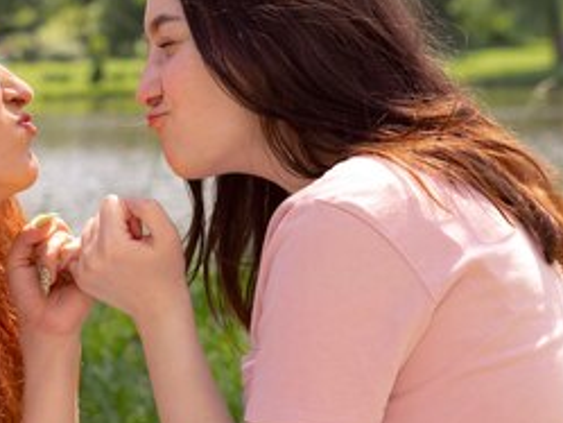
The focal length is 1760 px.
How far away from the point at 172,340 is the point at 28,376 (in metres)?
0.41

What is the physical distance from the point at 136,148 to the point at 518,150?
62.1 ft

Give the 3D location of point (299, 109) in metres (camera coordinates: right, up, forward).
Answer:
(0.02, 0.14, 2.36)

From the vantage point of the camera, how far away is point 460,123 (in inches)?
93.8

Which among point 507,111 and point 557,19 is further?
point 557,19

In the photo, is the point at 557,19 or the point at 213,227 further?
the point at 557,19

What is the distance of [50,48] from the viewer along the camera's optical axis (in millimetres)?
39543

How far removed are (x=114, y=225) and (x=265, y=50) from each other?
12.4 inches

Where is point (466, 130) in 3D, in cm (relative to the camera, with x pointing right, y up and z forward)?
(25, 11, 237)

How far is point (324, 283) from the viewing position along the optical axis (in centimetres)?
206

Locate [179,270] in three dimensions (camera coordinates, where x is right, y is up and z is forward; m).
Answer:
(-0.14, -0.08, 2.35)

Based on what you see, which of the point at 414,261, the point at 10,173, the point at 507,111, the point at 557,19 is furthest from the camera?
the point at 557,19

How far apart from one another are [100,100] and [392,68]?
30.4 meters

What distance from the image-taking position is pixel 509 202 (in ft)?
7.43

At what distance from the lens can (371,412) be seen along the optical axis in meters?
2.07

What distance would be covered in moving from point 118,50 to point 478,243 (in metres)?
33.5

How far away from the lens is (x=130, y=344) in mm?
6746

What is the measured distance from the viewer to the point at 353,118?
237cm

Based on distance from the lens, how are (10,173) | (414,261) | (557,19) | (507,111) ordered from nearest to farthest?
(414,261) → (10,173) → (507,111) → (557,19)

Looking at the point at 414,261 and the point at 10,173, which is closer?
the point at 414,261

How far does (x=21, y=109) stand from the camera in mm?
2617

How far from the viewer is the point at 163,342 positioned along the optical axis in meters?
2.32

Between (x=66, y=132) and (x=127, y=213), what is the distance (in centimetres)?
2270
